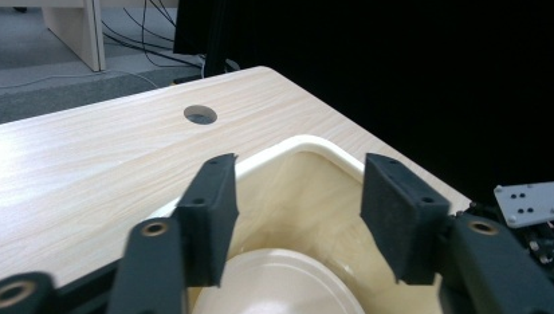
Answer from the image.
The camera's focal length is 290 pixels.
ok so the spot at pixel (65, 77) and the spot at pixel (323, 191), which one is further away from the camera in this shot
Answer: the spot at pixel (65, 77)
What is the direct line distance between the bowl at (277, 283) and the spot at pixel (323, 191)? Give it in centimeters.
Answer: approx. 8.7 centimeters
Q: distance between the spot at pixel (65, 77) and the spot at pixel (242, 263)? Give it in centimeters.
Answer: approx. 166.8 centimeters
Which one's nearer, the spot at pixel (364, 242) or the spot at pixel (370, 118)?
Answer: the spot at pixel (364, 242)
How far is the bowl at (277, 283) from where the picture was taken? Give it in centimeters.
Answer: approx. 24.0 centimeters
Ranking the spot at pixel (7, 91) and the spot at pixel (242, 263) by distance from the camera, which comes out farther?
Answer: the spot at pixel (7, 91)
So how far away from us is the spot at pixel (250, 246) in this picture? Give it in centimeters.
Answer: approx. 25.6 centimeters
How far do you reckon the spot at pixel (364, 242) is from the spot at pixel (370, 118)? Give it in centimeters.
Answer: approx. 87.1 centimeters
